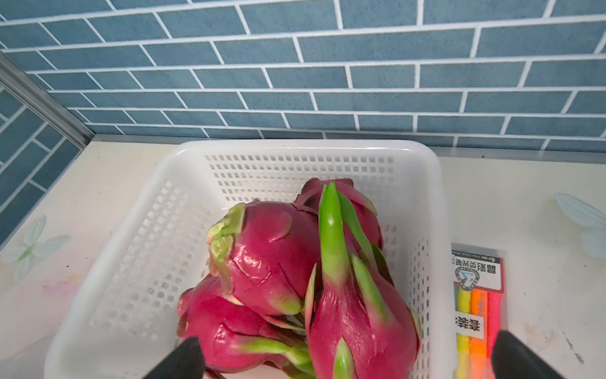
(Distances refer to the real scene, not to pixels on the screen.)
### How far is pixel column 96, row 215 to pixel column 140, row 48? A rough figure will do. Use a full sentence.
The distance of pixel column 96, row 215 from pixel column 140, row 48 is about 274 mm.

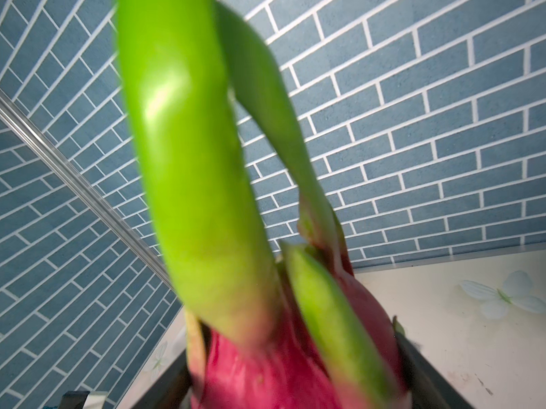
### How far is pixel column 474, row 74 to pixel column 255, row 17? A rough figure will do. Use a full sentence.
The distance of pixel column 474, row 74 from pixel column 255, row 17 is about 345 mm.

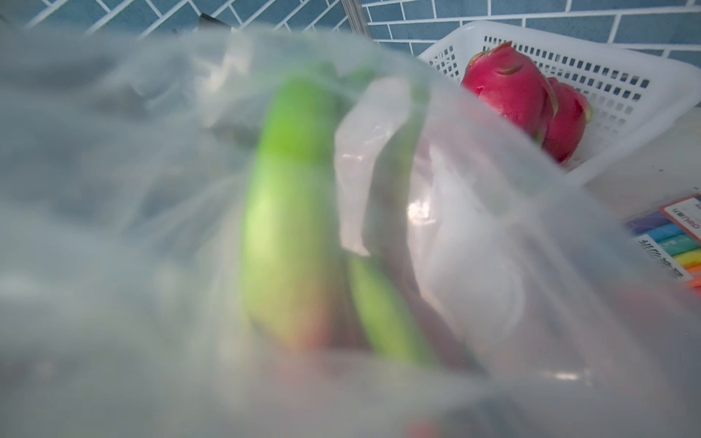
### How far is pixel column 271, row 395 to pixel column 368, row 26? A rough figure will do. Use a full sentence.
The distance of pixel column 271, row 395 from pixel column 368, row 26 is about 795 mm.

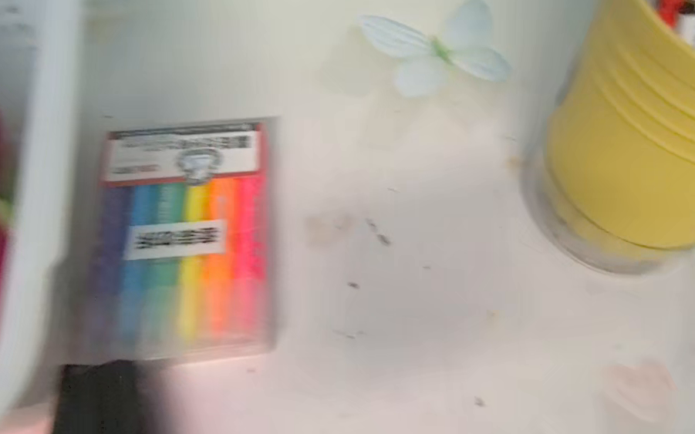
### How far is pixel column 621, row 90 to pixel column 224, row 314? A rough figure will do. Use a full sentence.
The distance of pixel column 621, row 90 from pixel column 224, row 314 is about 224 mm.

